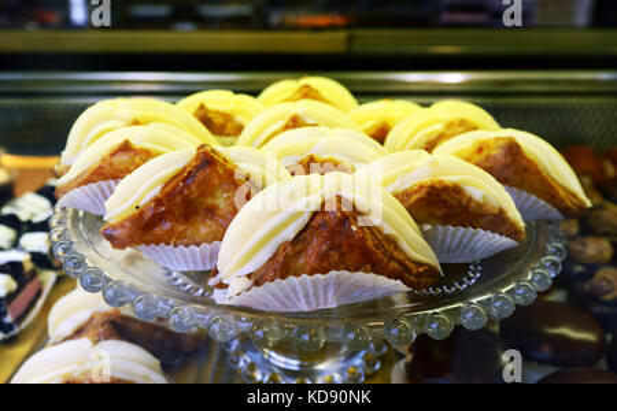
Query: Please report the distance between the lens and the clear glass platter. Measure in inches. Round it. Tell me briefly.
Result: 16 inches from the camera.
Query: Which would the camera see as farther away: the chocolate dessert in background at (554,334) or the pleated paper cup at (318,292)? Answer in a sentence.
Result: The chocolate dessert in background sits farther back.
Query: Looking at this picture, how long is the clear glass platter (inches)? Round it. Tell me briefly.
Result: Estimated 9 inches.
